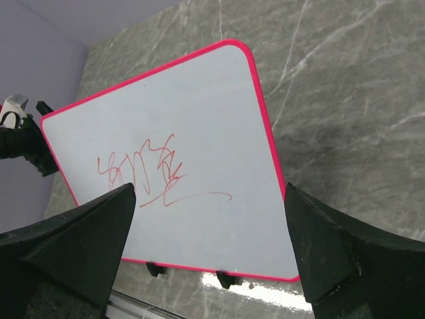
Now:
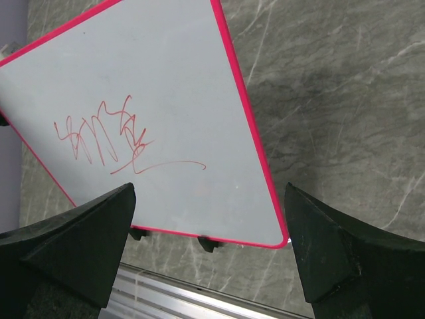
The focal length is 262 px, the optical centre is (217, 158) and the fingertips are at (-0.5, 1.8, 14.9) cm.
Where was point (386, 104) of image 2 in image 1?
[391, 163]
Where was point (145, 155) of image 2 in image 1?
[177, 188]
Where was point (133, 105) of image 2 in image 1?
[174, 142]
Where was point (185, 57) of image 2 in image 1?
[223, 108]
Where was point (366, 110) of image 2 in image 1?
[372, 167]
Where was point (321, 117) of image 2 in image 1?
[332, 170]
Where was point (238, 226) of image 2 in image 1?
[256, 260]
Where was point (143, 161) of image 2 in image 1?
[174, 193]
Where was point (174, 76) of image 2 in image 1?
[213, 122]
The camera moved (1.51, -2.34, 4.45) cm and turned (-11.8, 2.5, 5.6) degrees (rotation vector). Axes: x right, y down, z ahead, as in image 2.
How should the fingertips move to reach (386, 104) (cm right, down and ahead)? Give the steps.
In image 1: (391, 163)
Lens distortion: small
With the camera's turn undone = (391, 163) rotated by (11.8, -2.5, -5.6) degrees = (376, 93)
Shift in y = 93 - 104 = -11 px
Pixels from centre = 93 - 158 = -65 px
Depth = (focal length * move down - pixels from centre * move ahead) / shift = (262 * (-2.34) - (-65) * 4.45) / (-11) = (-613.08 - (-289.25)) / (-11) = -323.83 / (-11) = 29.4 cm
Right of the camera: about 19.2 cm
Down from the camera: about -6.1 cm
Offset = (right, down, depth) - fingertips = (19.2, -6.1, 29.4) - (-0.5, 1.8, 14.9) = (19.7, -7.9, 14.5) cm
Would closing now pinch that exact spot? no
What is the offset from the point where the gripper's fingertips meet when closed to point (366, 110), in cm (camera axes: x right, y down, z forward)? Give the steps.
In image 1: (372, 167)
Lens distortion: small
With the camera's turn undone = (372, 167) rotated by (11.8, -2.5, -5.6) degrees = (357, 98)
Shift in y = 98 - 110 = -12 px
Pixels from centre = 98 - 158 = -60 px
Depth = (focal length * move down - pixels from centre * move ahead) / shift = (262 * (-2.34) - (-60) * 4.45) / (-12) = (-613.08 - (-267)) / (-12) = -346.08 / (-12) = 28.8 cm
Right of the camera = (x - centre x) * depth / focal length = (366 - 217) * 28.8 / 262 = 16.4 cm
Down from the camera = (y - centre y) * depth / focal length = (110 - 158) * 28.8 / 262 = -5.3 cm
Offset = (right, down, depth) - fingertips = (16.4, -5.3, 28.8) - (-0.5, 1.8, 14.9) = (16.9, -7.1, 13.9) cm
Would closing now pinch that exact spot? no
